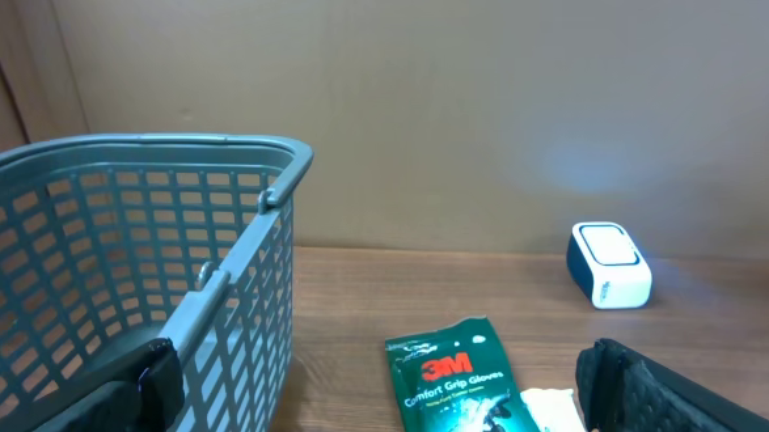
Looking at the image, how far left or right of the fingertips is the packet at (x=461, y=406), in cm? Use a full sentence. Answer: Relative to the jaws, the side-to-side position of the packet at (x=461, y=406) is 7.8 cm to the right.
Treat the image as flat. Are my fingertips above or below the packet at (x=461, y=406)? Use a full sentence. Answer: In the image, the fingertips are above the packet at (x=461, y=406).
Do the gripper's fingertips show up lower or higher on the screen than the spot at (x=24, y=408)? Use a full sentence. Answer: The gripper's fingertips are higher in the image.
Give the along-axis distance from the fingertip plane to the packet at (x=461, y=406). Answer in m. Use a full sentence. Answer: Counting only the direction the gripper points, the packet at (x=461, y=406) is ahead of the jaw tips by 0.233 m.
